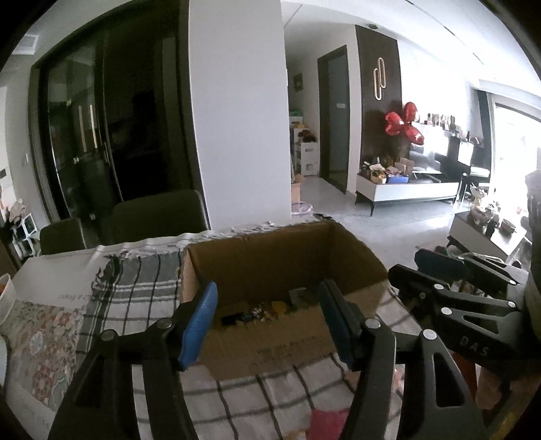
depth to the checked cloth at pixel (135,288): 0.4 metres.
camera range to point (357,257): 0.3 metres.
the snacks at pixel (260,310) depth (from camera): 0.3 metres.
farther target (point (376,74), point (428,162)): Point (428,162).
est. distance the snacks at pixel (260,310) to the checked cloth at pixel (135,288): 0.3 metres.
viewer distance to point (391,236): 1.8 metres.
